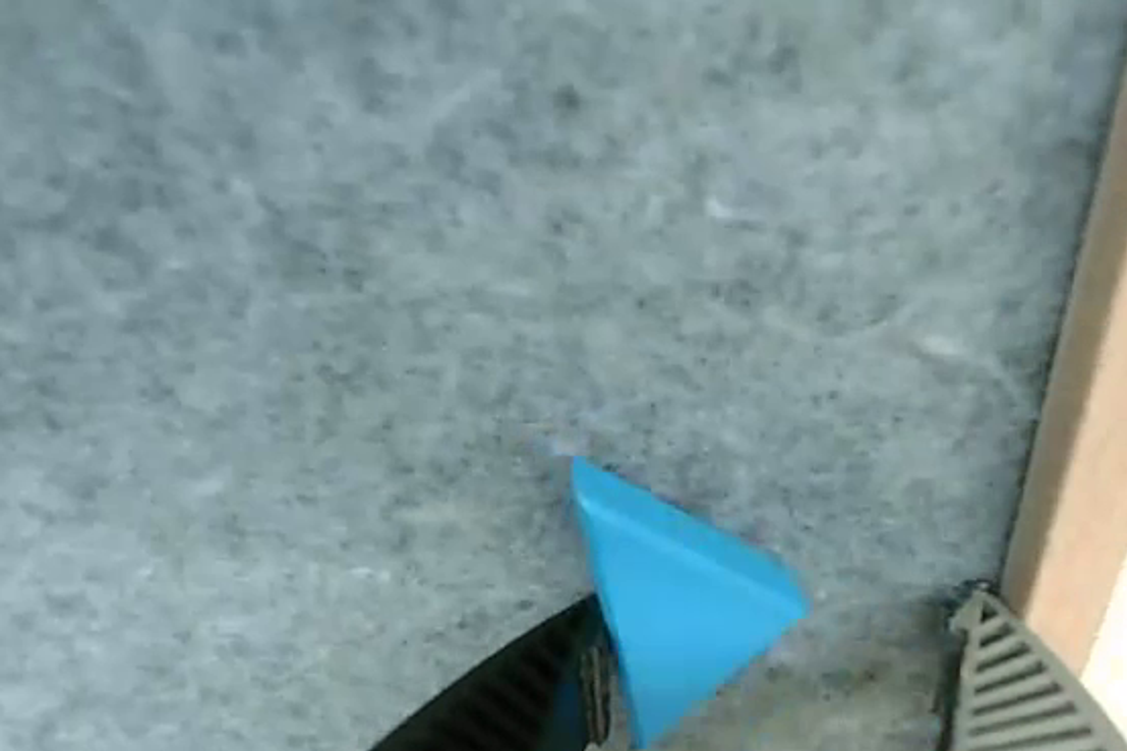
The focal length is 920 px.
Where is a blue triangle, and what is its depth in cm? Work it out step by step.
Position in the image: (682, 599)
Opposite edges: (596, 595), (761, 549)
Size in pixels = √((761 - 596)² + (595 - 549)²) = 171 px
Actual size ≈ 2.1 cm
Distance from the camera = focal length · actual size / size in pixels = 920 · 2.1 / 171 = 11.3 cm
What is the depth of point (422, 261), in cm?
9.4
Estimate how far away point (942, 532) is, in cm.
11.5
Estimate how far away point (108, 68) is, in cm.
8.3
